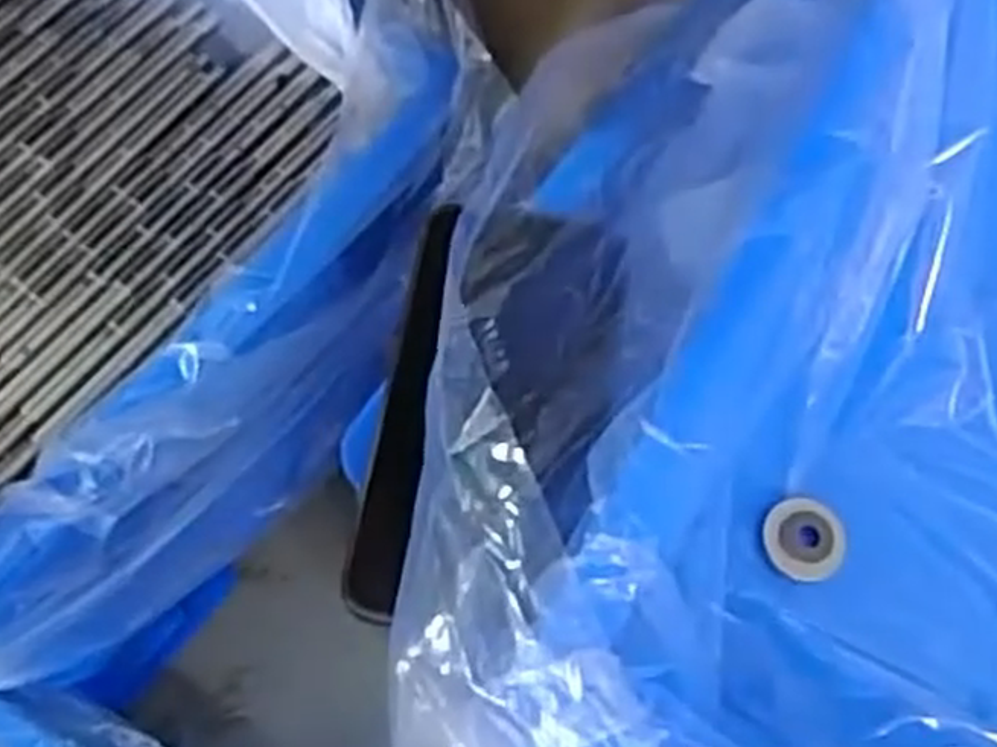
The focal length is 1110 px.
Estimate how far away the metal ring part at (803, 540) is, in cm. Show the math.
Edge pixels: (802, 496), (802, 584)
True size ≈ 3.0 cm
Size in the image = 584 - 496 = 88 px
Distance from the camera = focal length · true size / size in the image = 1110 · 3.0 / 88 = 37.8 cm
